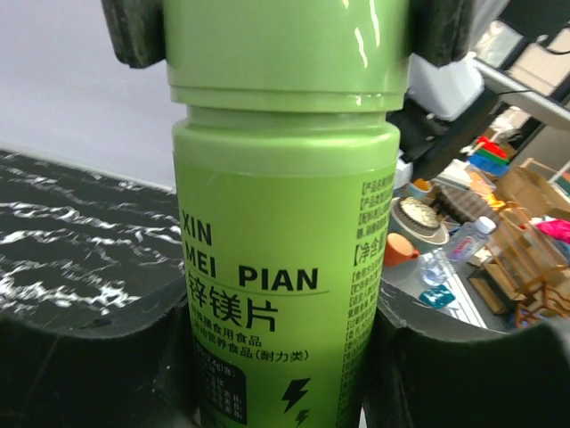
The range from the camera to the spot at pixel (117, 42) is 0.065 m.
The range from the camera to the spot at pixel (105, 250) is 0.506 m.
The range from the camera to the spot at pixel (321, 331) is 0.076 m.
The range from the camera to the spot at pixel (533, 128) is 4.125 m.
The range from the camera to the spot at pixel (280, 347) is 0.076 m.
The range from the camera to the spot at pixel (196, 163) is 0.067 m.
